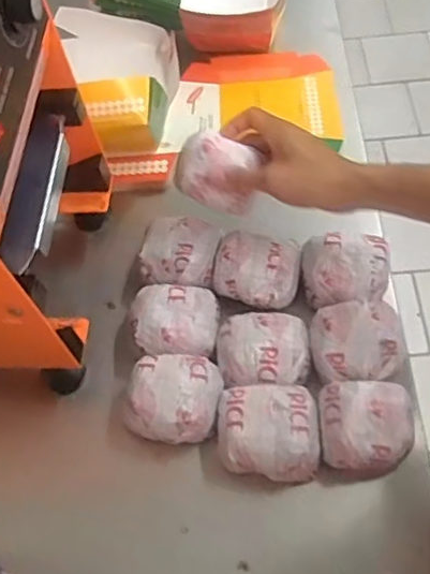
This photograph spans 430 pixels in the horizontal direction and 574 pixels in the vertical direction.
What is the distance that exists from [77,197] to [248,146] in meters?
0.182

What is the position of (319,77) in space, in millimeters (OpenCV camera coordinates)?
(122, -244, 747)

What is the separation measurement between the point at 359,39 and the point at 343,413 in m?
1.697

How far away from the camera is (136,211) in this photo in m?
0.723

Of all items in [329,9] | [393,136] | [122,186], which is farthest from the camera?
[393,136]

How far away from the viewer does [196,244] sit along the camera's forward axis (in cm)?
62.1

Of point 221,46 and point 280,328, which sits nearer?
point 280,328

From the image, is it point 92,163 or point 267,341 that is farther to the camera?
point 92,163

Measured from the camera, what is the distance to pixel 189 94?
2.490 ft

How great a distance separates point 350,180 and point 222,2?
415 mm

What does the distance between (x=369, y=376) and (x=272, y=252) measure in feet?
0.442

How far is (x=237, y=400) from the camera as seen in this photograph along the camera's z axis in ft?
1.821

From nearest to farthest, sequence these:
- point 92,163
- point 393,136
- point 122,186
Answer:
point 92,163, point 122,186, point 393,136

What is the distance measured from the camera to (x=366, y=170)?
20.58 inches

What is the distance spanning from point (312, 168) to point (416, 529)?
296 mm

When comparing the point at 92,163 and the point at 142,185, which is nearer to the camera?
the point at 92,163

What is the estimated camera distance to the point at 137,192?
721mm

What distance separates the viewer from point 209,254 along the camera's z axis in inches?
24.71

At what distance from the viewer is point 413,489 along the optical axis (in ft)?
1.868

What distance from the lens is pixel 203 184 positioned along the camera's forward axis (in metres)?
0.585

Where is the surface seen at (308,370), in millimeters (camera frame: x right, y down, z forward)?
(80, 69, 586)

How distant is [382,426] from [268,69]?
1.422 ft

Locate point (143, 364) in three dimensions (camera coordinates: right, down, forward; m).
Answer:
(-0.061, 0.063, 0.582)
